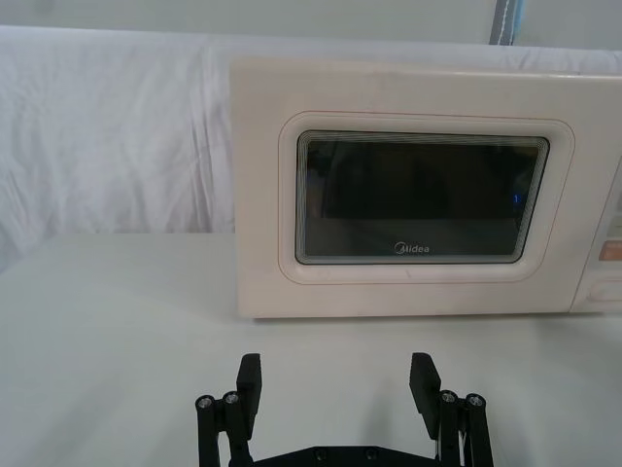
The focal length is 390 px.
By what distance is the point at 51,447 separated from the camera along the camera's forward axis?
27.6 cm

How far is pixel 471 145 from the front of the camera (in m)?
0.341

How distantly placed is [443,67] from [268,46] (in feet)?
1.252

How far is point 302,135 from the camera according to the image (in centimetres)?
32.0

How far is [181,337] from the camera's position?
1.277 feet

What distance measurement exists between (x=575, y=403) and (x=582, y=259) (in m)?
0.150

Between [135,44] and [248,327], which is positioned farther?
[135,44]

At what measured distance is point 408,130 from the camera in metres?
0.326

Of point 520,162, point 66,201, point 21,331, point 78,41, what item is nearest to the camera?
point 520,162

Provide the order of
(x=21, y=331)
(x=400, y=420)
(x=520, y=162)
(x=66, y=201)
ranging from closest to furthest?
(x=400, y=420), (x=520, y=162), (x=21, y=331), (x=66, y=201)

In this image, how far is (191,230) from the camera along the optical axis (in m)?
0.695

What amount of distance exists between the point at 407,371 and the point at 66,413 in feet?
0.936

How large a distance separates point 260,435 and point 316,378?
0.070 metres

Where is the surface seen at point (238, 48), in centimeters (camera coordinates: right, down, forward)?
(-11.8, -29.4, 60.3)

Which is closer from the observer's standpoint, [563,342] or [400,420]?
[400,420]

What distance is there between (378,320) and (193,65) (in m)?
0.484

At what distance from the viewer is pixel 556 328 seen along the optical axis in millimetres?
411

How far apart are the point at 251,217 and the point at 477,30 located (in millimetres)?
785

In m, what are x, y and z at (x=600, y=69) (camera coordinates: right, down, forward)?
(0.504, -0.291, 0.672)

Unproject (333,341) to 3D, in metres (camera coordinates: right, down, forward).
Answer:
(0.020, 0.106, 0.384)

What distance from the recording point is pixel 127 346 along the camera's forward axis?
0.374m

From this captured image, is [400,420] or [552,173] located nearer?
[400,420]

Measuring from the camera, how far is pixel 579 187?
0.362 meters
